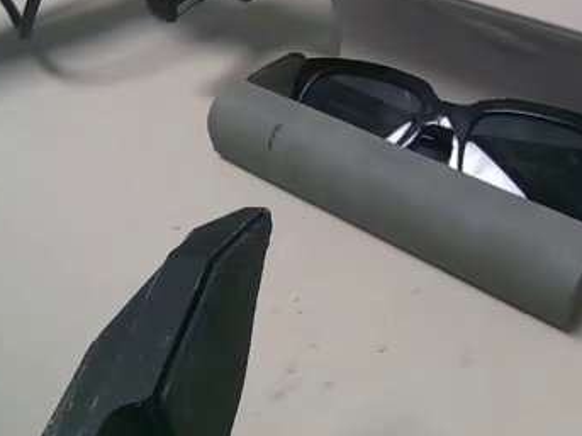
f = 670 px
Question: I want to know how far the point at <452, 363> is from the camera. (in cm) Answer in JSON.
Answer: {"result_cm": 19.4}

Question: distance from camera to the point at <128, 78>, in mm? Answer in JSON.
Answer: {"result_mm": 326}

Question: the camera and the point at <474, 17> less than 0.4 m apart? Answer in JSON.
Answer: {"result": true}

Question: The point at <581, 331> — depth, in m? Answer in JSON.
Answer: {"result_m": 0.196}

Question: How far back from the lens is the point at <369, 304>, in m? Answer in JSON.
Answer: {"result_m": 0.213}

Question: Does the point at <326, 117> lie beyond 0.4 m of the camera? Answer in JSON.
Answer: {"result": false}

